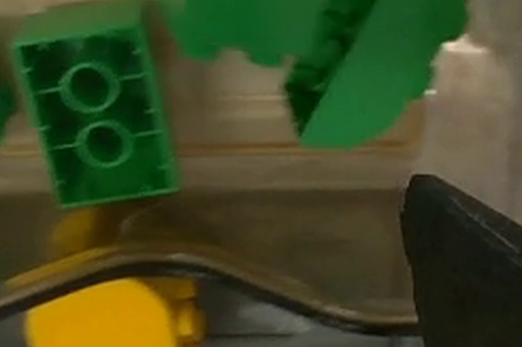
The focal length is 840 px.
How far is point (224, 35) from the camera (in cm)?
19.0
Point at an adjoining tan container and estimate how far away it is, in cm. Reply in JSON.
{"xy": [295, 222], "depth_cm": 24.0}
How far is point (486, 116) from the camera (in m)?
0.189
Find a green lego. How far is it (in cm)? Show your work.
Position in the image: (82, 56)
Opposite edges: (73, 4), (113, 198)
Size in pixels = √((113 - 73)² + (198 - 4)²) = 198 px
Physical size ≈ 5.0 cm
Distance from the camera = focal length × physical size / size in pixels = 840 × 5.0 / 198 = 21.2 cm
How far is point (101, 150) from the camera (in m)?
0.211
